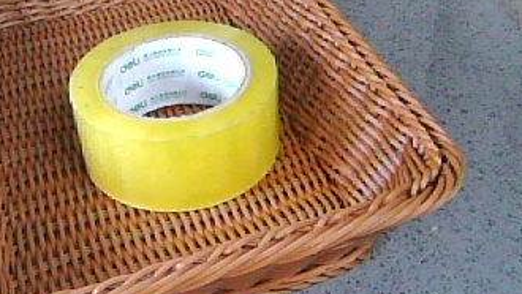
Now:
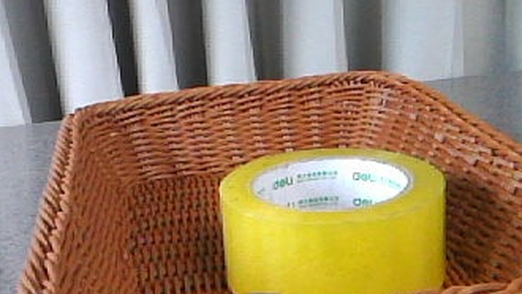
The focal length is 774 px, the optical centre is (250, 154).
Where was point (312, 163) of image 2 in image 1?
[157, 43]
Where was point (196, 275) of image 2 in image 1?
[56, 158]
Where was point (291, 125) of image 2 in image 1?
out of view
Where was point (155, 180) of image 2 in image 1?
[3, 30]
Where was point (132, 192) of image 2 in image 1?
out of view
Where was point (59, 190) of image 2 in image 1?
out of view
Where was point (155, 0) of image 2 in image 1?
out of view
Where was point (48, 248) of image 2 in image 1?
out of view
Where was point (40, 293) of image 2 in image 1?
out of view
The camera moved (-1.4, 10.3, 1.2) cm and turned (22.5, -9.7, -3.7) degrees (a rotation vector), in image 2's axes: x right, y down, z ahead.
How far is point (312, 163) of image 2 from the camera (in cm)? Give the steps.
Same point in image 1: (157, 43)
Lens distortion: small
With the camera's turn undone = (157, 43) rotated by (-22.5, 9.7, 3.7) degrees = (287, 351)
Parallax in y = 351 - 163 = 188 px
Pixels from centre = 351 - 154 = 197 px
Depth = (focal length * move down - pixels from centre * move ahead) / parallax = (774 * 10.3 - 197 * 1.2) / 188 = (7972.2 - 236.4) / 188 = 7735.8 / 188 = 41.1 cm
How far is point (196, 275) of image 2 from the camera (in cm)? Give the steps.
Same point in image 1: (56, 158)
Lens distortion: small
With the camera's turn undone = (56, 158) rotated by (-22.5, 9.7, 3.7) degrees = (172, 465)
Parallax in y = 465 - 275 = 190 px
Pixels from centre = 465 - 154 = 311 px
Depth = (focal length * move down - pixels from centre * move ahead) / parallax = (774 * 10.3 - 311 * 1.2) / 190 = (7972.2 - 373.2) / 190 = 7599 / 190 = 40.0 cm
